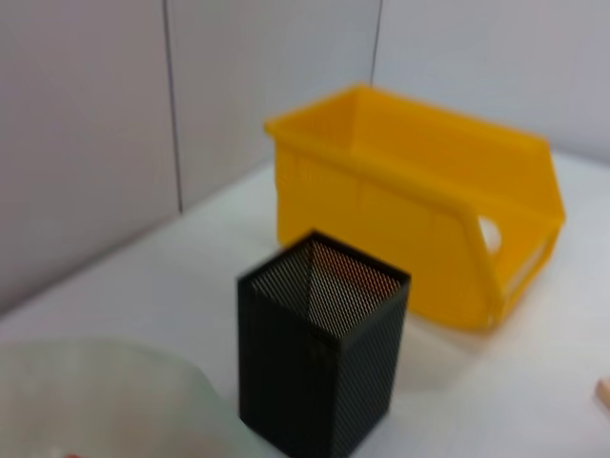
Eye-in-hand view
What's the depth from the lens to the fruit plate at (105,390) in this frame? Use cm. 34.1 centimeters
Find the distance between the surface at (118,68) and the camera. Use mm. 454 millimeters
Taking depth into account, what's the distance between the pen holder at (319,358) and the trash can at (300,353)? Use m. 0.012 meters
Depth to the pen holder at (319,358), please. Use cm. 29.8 centimeters
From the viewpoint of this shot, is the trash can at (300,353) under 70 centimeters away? yes
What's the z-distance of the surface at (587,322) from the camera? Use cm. 47.4 centimeters
